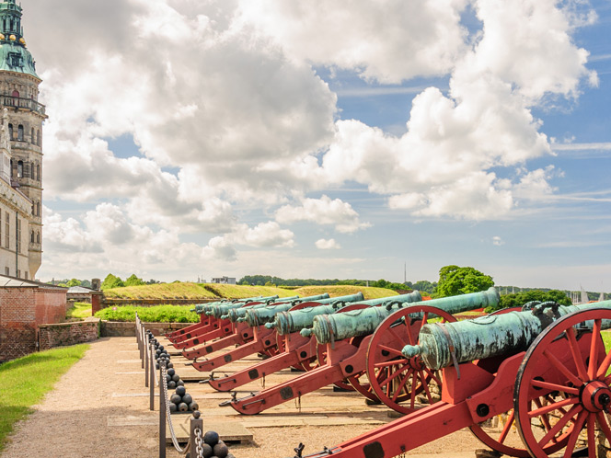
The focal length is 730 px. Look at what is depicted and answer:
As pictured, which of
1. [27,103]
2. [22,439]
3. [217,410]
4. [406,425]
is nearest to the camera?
[406,425]

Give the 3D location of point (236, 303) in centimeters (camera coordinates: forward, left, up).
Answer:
(2159, 198, -219)

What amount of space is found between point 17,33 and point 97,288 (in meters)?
24.2

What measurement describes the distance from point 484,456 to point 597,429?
115 cm

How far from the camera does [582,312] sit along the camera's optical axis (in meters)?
6.00

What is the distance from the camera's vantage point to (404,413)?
934 cm

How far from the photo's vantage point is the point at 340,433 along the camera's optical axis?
8.98 m

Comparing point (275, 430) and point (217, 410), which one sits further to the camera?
point (217, 410)

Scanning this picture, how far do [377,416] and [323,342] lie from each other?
1359mm

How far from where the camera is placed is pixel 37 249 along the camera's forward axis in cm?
5993

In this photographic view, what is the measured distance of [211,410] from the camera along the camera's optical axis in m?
10.8

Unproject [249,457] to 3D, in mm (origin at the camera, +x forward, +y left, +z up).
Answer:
(7644, 563, -2356)

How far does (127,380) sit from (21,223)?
41.8m

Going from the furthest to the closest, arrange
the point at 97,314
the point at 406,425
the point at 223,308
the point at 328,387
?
1. the point at 97,314
2. the point at 223,308
3. the point at 328,387
4. the point at 406,425

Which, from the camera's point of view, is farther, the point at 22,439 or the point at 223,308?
the point at 223,308

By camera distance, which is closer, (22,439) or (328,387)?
(22,439)

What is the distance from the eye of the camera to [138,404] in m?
11.6

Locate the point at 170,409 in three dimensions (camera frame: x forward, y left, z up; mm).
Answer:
(9498, 1699, -2297)

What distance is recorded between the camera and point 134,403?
1166 cm

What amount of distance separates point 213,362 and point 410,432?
30.2ft

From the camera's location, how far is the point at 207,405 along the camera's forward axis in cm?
1146

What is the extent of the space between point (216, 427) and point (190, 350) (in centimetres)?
1017

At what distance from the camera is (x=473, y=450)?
786 centimetres
